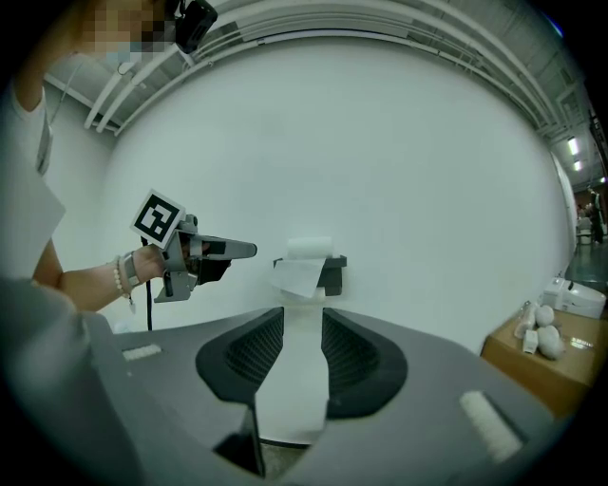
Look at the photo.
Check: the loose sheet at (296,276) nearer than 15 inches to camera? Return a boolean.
True
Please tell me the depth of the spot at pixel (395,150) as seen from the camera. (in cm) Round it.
38 centimetres.
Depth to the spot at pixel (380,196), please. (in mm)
382 millimetres.
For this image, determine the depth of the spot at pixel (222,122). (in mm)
465 millimetres.
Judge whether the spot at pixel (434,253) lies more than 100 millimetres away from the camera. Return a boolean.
True
